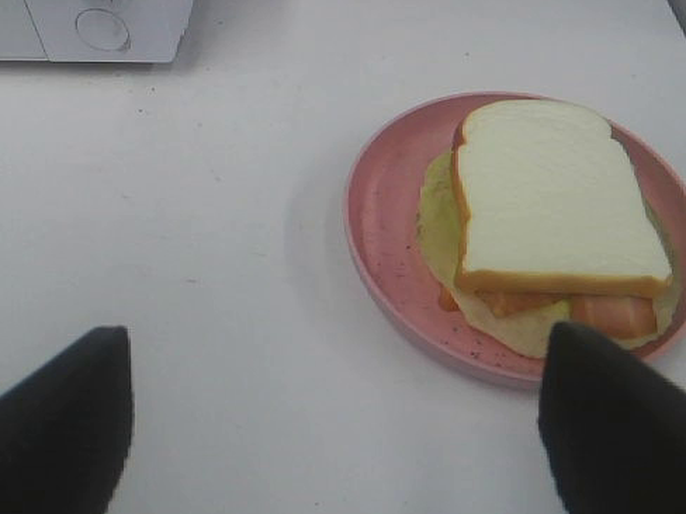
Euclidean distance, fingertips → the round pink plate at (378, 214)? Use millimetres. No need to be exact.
Roughly 313mm
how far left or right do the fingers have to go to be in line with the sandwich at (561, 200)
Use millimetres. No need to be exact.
Right 128mm
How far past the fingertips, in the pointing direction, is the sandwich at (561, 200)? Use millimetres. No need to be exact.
Roughly 254mm
